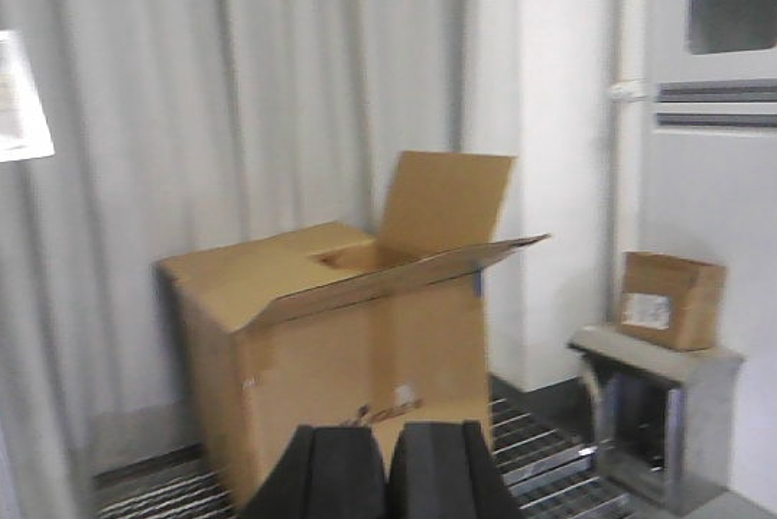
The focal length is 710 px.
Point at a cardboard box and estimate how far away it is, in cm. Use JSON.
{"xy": [670, 294], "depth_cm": 162.5}
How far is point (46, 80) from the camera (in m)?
1.485
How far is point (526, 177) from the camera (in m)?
1.893
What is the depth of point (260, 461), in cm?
118.7
